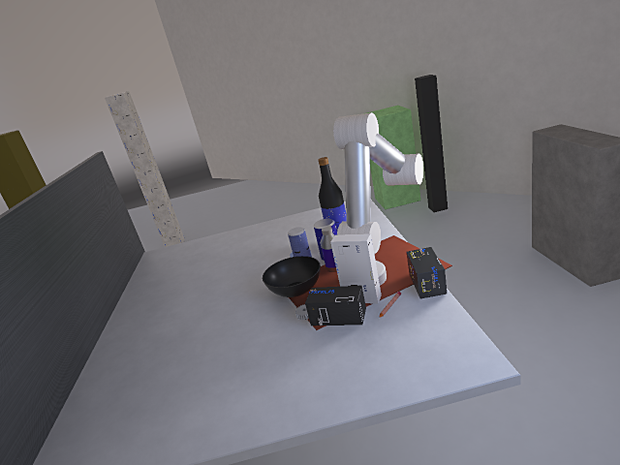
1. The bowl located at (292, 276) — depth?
1255 millimetres
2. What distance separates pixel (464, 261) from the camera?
2750 millimetres
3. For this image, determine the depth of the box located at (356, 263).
1031 millimetres
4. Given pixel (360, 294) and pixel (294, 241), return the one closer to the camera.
pixel (360, 294)
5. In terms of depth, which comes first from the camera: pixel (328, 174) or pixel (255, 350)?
pixel (255, 350)
